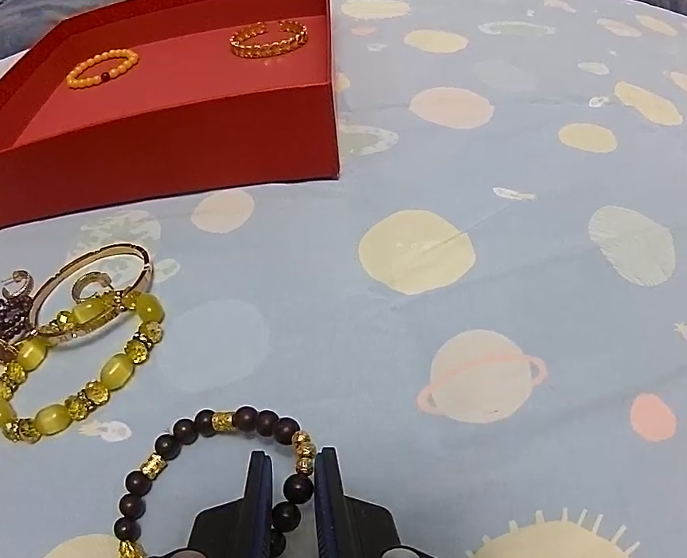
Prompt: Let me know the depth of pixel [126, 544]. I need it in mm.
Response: I'd estimate 124 mm.

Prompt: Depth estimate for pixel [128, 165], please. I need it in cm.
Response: I'd estimate 21.4 cm.

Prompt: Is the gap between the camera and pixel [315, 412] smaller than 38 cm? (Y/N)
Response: Y

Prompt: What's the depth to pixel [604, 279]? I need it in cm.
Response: Its depth is about 18.3 cm.

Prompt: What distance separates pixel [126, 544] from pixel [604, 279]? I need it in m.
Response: The distance is about 0.200 m.

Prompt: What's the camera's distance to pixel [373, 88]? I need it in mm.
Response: Looks like 287 mm.

